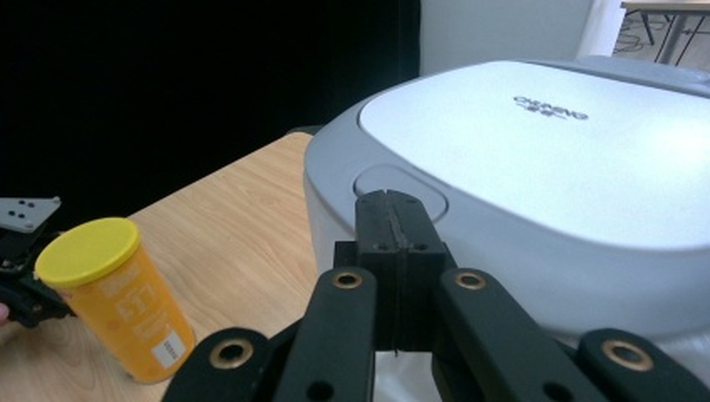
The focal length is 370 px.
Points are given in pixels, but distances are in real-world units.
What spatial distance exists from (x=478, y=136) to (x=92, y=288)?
289 millimetres

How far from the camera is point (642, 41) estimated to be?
2912mm

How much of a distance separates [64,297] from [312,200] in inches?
9.47

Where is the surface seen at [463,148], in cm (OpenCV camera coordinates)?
(4.8, -2.3, 16.0)

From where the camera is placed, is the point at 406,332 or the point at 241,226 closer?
the point at 406,332

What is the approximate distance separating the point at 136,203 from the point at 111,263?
85.0cm

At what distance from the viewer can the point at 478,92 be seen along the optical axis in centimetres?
20.4

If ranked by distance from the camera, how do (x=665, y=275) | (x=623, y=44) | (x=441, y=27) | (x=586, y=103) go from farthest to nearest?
(x=623, y=44) → (x=441, y=27) → (x=586, y=103) → (x=665, y=275)

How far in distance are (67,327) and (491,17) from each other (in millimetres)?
1778

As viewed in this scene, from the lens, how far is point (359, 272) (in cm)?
7.4

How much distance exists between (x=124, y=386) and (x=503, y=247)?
1.295 ft

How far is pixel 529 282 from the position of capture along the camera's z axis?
9.0 cm

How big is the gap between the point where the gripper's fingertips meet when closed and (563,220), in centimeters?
6.2

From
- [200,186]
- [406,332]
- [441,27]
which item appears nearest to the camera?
[406,332]

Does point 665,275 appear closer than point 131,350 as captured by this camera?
Yes

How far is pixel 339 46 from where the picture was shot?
139.3 cm

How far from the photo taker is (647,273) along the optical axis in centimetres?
10.3

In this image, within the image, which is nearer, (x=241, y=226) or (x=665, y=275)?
(x=665, y=275)

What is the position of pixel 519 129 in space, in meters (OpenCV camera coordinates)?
(0.077, -0.033, 0.168)

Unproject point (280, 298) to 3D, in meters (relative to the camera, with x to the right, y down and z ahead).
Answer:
(-0.085, 0.113, 0.417)

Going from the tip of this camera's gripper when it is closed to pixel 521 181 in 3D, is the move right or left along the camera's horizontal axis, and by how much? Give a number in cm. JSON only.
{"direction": "right", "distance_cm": 4.9}

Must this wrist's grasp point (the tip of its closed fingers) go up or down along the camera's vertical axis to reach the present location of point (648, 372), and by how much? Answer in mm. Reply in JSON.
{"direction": "down", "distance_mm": 18}

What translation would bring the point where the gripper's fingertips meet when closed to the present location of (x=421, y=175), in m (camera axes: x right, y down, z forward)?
(0.016, -0.016, 0.026)

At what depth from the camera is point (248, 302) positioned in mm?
417

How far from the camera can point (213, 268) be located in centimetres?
46.6

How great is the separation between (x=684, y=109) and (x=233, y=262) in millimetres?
451

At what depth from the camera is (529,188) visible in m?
0.123
